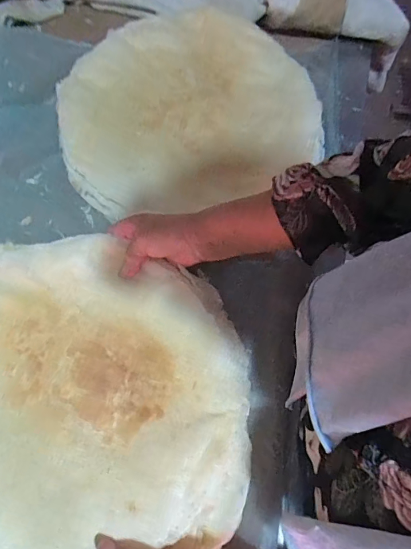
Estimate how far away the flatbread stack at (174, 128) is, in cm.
53.9
